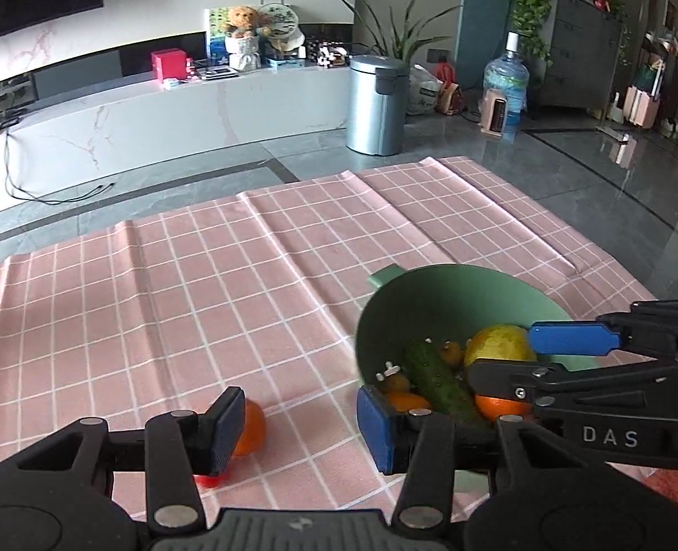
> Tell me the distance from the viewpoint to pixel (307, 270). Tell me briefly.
Pixel (307, 270) appears at a camera distance of 1.5 ft.
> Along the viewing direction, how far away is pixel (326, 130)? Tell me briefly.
The photo places pixel (326, 130) at a depth of 6.2 ft.
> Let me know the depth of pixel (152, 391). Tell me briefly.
The camera is separated from pixel (152, 391) by 1.0 ft.
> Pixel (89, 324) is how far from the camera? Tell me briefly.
The camera is separated from pixel (89, 324) by 1.2 ft.
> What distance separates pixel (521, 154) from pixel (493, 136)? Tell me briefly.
The 3D distance between pixel (521, 154) and pixel (493, 136) comes to 0.7 ft.
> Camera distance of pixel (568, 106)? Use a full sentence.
Seen from the camera, pixel (568, 106) lies at a depth of 8.7 ft.
